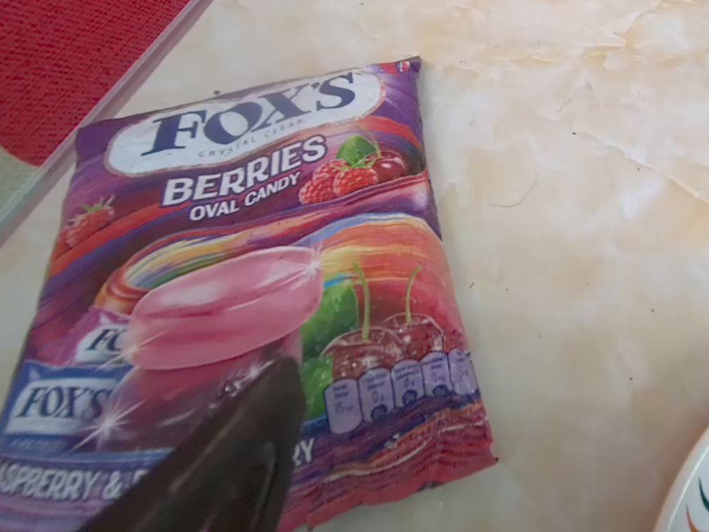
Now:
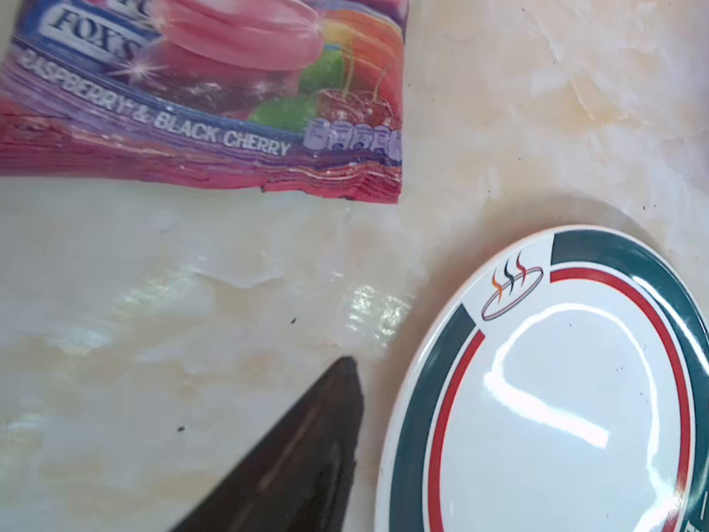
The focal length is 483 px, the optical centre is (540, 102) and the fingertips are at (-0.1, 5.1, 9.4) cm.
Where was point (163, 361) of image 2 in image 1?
out of view
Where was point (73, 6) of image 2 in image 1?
[41, 380]
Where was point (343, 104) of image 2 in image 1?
[367, 347]
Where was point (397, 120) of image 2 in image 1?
[454, 335]
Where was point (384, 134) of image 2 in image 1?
[438, 363]
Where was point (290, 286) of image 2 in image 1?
out of view
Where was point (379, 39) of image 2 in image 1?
[397, 244]
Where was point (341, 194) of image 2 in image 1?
[418, 483]
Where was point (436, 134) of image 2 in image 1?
[527, 332]
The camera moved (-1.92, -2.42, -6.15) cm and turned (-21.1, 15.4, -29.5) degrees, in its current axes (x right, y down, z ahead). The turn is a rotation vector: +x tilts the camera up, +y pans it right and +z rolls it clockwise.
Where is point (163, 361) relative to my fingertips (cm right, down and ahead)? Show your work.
Same point in image 1: out of view, so can't triangulate
Estimated depth ≈ 16.4 cm
Right of the camera ≈ -12.8 cm
Down from the camera ≈ 8.2 cm
From the fingertips = (right, down, depth) - fingertips = (-12.8, 8.2, 16.4) - (-0.1, 5.1, 9.4) = (-12.7, 3.1, 7.0) cm
Between the fingers? no
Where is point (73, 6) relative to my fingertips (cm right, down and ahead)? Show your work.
Same point in image 1: (41, 380)
Lens distortion: small
With the camera's turn undone = (41, 380) rotated by (21.1, -15.4, 29.5) degrees = (-364, -160)
Shift in x = -364 - 73 = -437 px
Pixels from centre = -364 - 540 = -904 px
Depth = (focal length × move right - pixels from centre × move ahead) / shift = (483 × (-1.92) - (-904) × (-6.15)) / (-437) = (-927.36 - 5559.6) / (-437) = -6486.96 / (-437) = 14.8 cm
Right of the camera ≈ -14.3 cm
Down from the camera ≈ -2.8 cm
From the fingertips = (right, down, depth) - fingertips = (-14.3, -2.8, 14.8) - (-0.1, 5.1, 9.4) = (-14.2, -7.9, 5.4) cm
Between the fingers? no
